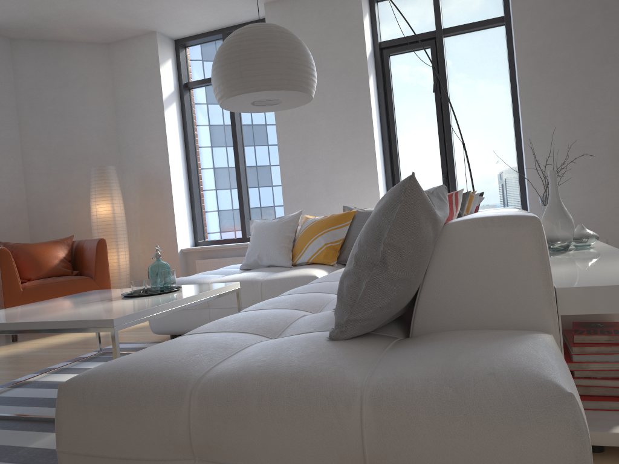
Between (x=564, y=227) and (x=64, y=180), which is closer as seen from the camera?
(x=564, y=227)

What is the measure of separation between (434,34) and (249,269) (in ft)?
9.68

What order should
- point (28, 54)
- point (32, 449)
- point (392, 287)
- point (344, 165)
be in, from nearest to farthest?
point (392, 287) < point (32, 449) < point (344, 165) < point (28, 54)

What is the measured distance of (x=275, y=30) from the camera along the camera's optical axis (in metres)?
2.86

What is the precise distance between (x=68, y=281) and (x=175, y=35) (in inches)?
119

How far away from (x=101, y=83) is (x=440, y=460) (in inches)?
237

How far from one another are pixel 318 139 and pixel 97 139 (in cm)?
258

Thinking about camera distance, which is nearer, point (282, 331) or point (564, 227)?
point (282, 331)

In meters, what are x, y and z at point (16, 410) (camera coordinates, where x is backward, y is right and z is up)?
(-2.50, -1.37, -0.83)

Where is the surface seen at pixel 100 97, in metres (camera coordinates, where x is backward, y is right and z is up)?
(-6.03, -2.36, 1.51)

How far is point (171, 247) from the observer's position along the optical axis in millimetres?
5933

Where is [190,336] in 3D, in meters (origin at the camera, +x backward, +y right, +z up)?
(-1.72, -0.38, -0.34)

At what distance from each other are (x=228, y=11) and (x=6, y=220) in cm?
312

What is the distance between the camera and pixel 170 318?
3.79m

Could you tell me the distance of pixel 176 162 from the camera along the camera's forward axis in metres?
6.02

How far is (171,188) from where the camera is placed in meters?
5.89

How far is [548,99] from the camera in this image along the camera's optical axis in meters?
4.56

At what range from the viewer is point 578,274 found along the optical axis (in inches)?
70.0

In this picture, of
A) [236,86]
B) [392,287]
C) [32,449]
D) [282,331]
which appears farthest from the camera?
[236,86]

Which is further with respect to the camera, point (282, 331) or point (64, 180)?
point (64, 180)

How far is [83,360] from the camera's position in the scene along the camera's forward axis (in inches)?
134

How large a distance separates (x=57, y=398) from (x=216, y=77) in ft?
6.53

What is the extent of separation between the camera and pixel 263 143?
600 cm
